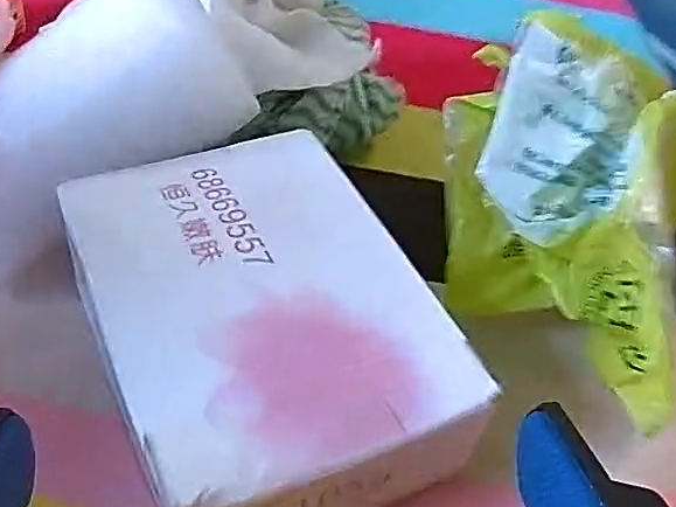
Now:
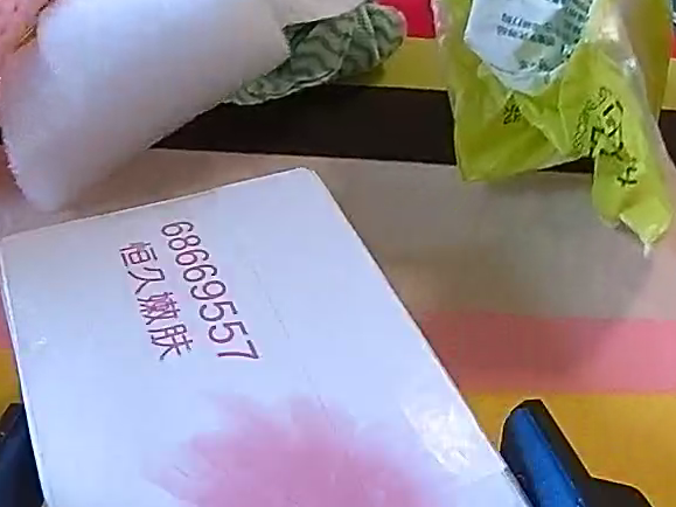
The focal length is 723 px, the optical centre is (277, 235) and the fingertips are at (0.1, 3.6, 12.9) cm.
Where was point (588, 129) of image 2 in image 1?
[599, 293]
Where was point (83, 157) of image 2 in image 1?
[25, 230]
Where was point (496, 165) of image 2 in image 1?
[489, 298]
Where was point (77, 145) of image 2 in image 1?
[19, 217]
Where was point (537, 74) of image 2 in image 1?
[553, 222]
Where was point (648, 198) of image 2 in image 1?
[652, 382]
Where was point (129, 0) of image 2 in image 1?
[84, 59]
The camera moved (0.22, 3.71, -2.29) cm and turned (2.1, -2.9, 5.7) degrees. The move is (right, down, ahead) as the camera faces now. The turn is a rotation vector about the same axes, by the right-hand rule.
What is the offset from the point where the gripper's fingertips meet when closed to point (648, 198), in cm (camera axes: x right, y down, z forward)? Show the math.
In image 1: (652, 382)
Lens distortion: too large to triangulate
Depth ≈ 15.0 cm
Right of the camera ≈ 8.5 cm
Down from the camera ≈ -0.9 cm
Offset = (right, down, depth) - fingertips = (8.5, -0.9, 15.0) - (0.1, 3.6, 12.9) = (8.4, -4.5, 2.1) cm
Between the fingers? no
